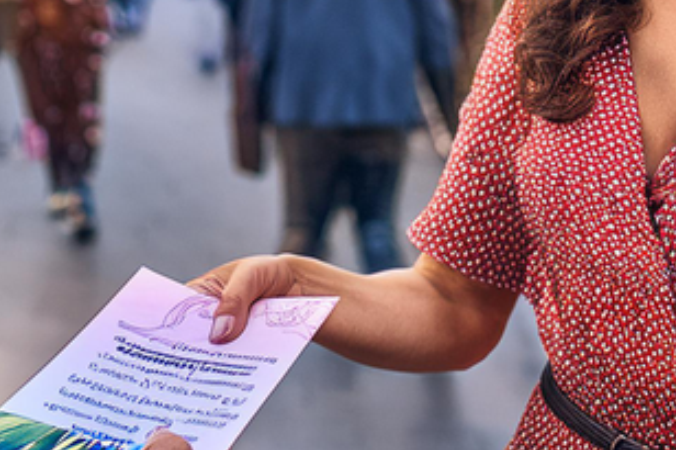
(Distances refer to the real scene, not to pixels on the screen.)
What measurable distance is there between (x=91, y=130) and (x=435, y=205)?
5734 mm

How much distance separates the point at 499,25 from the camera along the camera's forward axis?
5.89 feet

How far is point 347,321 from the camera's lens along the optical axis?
173 cm

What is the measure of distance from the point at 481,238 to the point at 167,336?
0.48m

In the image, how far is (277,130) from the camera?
551cm

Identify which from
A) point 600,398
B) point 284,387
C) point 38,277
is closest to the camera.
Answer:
point 600,398

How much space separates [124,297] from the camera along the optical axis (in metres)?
1.51

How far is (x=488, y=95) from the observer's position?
1.71m

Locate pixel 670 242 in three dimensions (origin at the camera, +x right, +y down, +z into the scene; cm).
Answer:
(39, 2, 144)

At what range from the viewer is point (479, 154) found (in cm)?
170

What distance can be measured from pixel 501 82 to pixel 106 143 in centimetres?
824

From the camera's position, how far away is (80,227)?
7.09m

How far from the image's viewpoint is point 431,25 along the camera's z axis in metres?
5.54

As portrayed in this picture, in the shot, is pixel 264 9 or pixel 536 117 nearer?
pixel 536 117

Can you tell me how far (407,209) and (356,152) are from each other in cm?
238

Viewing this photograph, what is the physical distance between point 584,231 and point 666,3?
36cm

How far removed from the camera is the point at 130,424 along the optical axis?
1.31 metres

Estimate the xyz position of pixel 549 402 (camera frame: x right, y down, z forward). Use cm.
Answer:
(29, 24, 166)

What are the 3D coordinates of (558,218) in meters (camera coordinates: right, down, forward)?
(0.28, -0.01, 1.56)

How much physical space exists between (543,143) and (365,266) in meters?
3.98

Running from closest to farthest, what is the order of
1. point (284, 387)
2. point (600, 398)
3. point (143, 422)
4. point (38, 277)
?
point (143, 422), point (600, 398), point (284, 387), point (38, 277)

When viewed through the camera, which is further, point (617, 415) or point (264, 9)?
point (264, 9)

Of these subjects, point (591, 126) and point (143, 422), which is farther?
point (591, 126)
